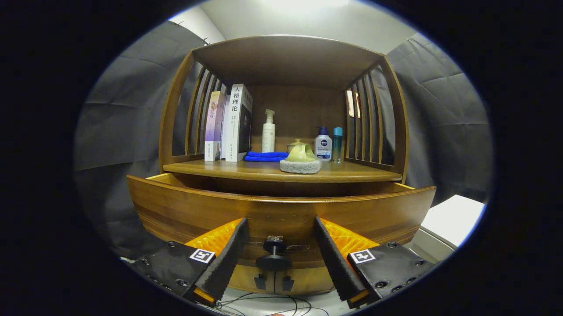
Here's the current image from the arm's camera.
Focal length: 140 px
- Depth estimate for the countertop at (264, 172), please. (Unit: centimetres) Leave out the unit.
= 25.9
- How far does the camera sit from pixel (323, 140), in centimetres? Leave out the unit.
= 47.9
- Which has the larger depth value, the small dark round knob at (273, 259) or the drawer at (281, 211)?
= drawer
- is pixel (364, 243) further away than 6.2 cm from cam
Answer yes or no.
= Yes
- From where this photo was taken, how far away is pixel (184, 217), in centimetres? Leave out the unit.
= 14.3
